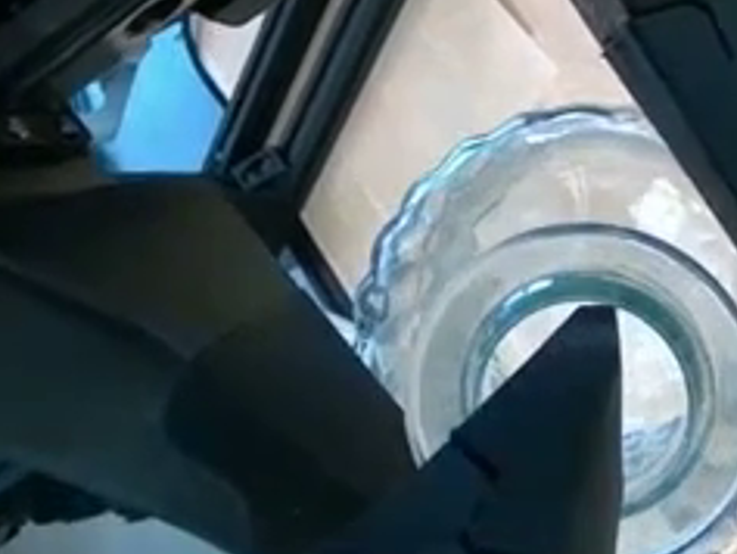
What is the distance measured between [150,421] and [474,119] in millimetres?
384

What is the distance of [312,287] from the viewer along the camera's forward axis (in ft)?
1.916

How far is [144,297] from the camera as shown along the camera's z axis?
0.101 meters

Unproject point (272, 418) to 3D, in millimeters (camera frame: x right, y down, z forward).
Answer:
(-9, 13, 103)

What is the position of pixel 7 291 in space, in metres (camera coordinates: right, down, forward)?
(-0.029, 0.001, 0.093)

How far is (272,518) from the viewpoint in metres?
0.104

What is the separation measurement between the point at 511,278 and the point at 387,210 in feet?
1.385

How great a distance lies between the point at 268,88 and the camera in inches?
22.62

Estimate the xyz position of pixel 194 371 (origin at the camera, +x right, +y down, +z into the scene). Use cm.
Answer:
(-1.5, 0.8, 9.9)

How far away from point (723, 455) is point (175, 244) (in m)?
0.062

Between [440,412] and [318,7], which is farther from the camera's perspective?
[318,7]

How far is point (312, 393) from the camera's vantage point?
0.112m

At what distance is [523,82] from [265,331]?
13.68 inches

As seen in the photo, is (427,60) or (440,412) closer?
(440,412)

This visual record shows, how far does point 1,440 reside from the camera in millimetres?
101

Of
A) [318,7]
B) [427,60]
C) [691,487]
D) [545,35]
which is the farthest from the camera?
[318,7]

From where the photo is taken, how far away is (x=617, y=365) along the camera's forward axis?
0.092 meters

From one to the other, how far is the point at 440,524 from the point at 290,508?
0.134 ft

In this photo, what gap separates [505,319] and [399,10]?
423mm

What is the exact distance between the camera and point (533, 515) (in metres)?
0.066

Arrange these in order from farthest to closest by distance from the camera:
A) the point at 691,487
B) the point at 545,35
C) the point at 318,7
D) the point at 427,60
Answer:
1. the point at 318,7
2. the point at 427,60
3. the point at 545,35
4. the point at 691,487

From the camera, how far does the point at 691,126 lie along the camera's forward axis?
0.268 ft
